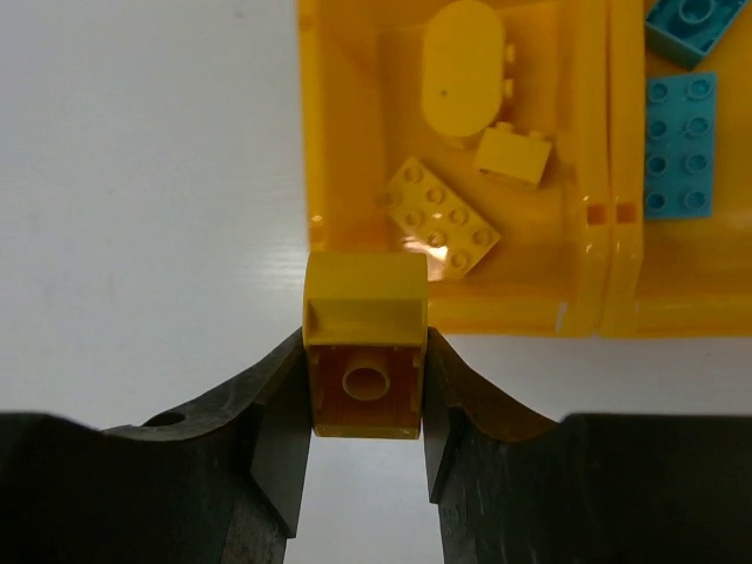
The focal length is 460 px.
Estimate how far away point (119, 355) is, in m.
0.331
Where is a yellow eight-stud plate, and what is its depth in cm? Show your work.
Position in the image: (441, 216)
Opposite edges: (393, 177), (477, 261)
Size in the image = sqrt((477 - 393)**2 + (261 - 177)**2) = 119 px
True size ~ 6.2 cm
Distance from the camera = focal length * true size / size in the image = 460 * 6.2 / 119 = 24.0 cm
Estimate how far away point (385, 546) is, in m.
0.285
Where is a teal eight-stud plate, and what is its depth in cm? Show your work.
Position in the image: (679, 145)
Opposite edges: (678, 217), (682, 74)
Size in the image = sqrt((682 - 678)**2 + (217 - 74)**2) = 143 px
True size ~ 6.2 cm
Distance from the camera = focal length * true size / size in the image = 460 * 6.2 / 143 = 19.9 cm
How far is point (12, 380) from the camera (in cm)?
36.5
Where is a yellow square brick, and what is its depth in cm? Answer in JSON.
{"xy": [366, 357], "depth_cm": 12.2}
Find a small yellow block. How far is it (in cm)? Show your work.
Position in the image: (515, 155)
Opposite edges: (481, 143), (545, 163)
Size in the image = sqrt((545 - 481)**2 + (163 - 143)**2) = 67 px
True size ~ 3.1 cm
Distance from the camera = focal length * true size / size in the image = 460 * 3.1 / 67 = 21.3 cm
